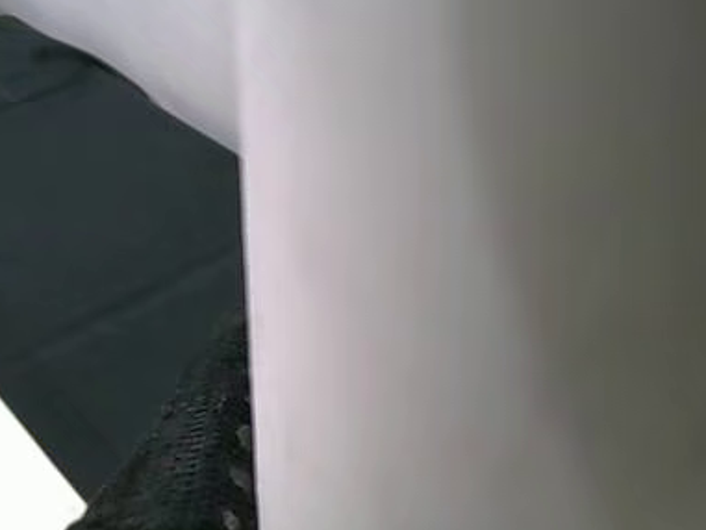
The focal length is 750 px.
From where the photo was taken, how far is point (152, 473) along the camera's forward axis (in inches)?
2.46

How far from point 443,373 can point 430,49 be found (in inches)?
0.82

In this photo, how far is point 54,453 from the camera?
0.30m

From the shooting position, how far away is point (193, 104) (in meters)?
0.62

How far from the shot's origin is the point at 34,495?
28.4 centimetres

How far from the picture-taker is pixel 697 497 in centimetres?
5.1

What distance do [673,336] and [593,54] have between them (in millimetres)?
18

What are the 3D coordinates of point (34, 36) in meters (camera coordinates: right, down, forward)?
(-0.316, -0.228, 0.781)

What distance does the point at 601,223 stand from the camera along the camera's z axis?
42 mm

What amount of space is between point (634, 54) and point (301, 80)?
21mm

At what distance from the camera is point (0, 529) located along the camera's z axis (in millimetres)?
273

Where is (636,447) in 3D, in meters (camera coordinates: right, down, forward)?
(0.019, 0.012, 0.049)

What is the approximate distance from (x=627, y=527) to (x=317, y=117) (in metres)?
0.04

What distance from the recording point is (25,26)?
80.1 cm

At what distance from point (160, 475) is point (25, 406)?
11.40 inches

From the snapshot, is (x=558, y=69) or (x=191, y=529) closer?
(x=558, y=69)

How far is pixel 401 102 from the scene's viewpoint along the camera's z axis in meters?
0.04

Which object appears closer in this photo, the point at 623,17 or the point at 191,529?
the point at 623,17

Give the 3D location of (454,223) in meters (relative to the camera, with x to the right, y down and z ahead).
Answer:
(0.006, -0.003, 0.045)
